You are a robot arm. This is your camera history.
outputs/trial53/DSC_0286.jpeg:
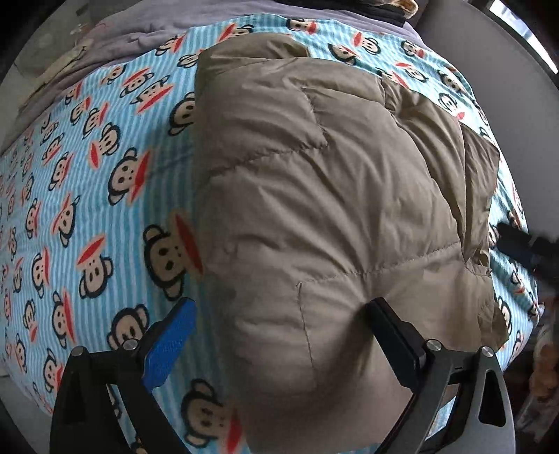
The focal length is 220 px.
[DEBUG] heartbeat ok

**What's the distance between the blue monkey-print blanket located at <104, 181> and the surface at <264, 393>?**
304 mm

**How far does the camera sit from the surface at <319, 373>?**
84 mm

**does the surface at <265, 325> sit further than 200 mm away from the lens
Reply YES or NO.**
NO

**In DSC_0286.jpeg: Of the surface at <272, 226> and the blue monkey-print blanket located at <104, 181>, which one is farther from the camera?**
the blue monkey-print blanket located at <104, 181>

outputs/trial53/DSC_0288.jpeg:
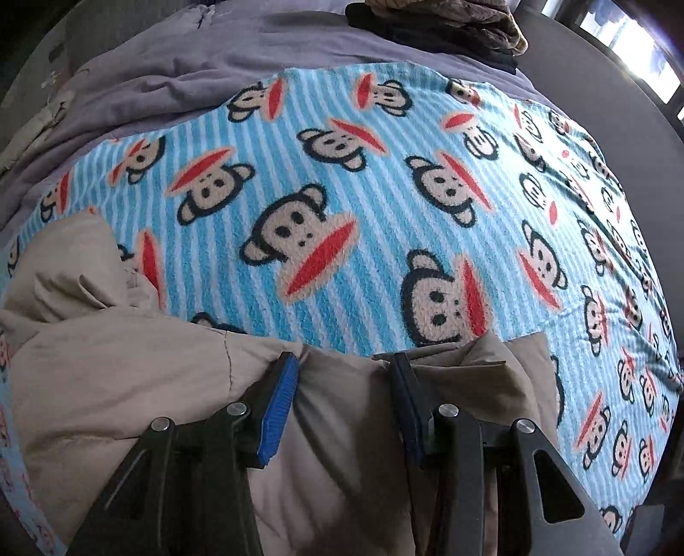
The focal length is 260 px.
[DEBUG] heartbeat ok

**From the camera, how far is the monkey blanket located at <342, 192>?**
195 mm

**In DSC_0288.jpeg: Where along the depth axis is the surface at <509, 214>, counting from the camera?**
217 mm

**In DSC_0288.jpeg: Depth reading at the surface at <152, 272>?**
156 mm

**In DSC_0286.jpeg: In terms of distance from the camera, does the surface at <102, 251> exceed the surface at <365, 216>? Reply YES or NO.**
YES

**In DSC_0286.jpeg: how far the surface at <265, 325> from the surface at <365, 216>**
71 mm

